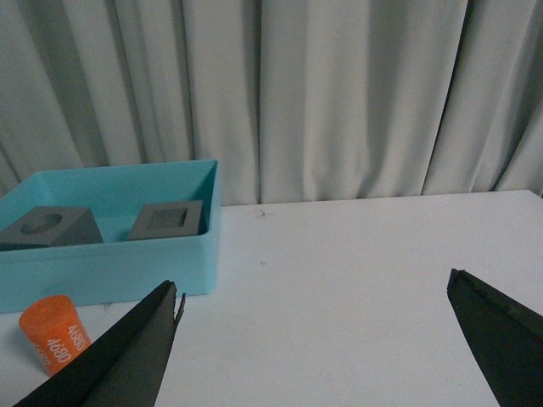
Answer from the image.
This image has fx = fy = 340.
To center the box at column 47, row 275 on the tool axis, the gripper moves 28.6 cm left and 21.1 cm down.
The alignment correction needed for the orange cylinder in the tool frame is 22.4 cm left and 19.0 cm down.
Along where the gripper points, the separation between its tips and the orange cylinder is 14.9 cm.
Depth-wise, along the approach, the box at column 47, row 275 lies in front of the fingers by 23.9 cm.
